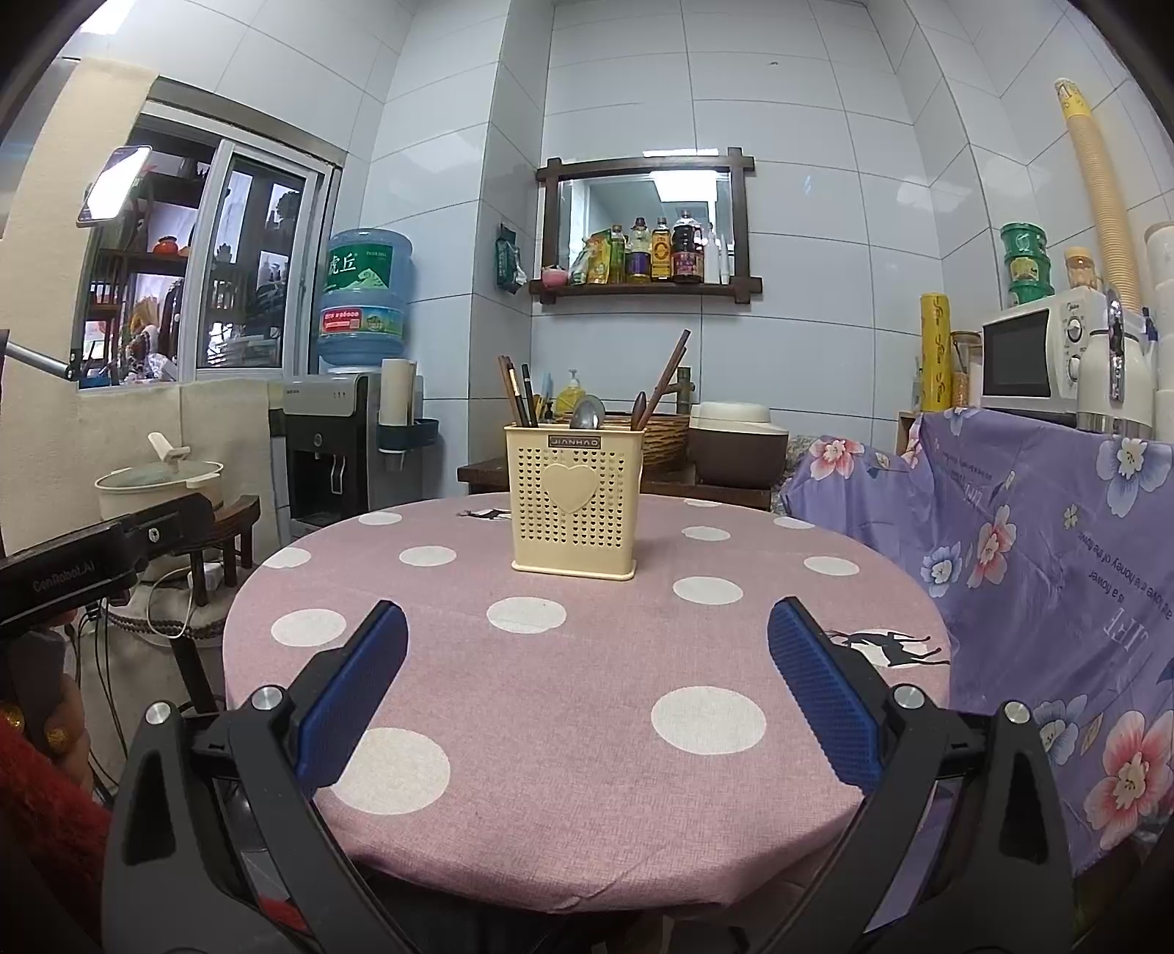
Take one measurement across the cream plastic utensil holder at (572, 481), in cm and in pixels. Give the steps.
Physical size: about 13.3 cm
Opposite edges: (511, 497), (637, 505)
Apparent size = sqrt((637 - 511)^2 + (505 - 497)^2) = 126 px
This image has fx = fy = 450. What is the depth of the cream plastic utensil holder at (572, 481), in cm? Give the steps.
Depth = focal length * physical size / apparent size = 450 * 13.3 / 126 = 47.5 cm
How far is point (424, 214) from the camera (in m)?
1.176
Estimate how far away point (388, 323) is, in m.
1.102
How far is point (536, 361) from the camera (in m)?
1.575
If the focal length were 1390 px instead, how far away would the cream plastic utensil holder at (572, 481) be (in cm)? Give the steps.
Depth = focal length * physical size / apparent size = 1390 * 13.3 / 126 = 146.7 cm
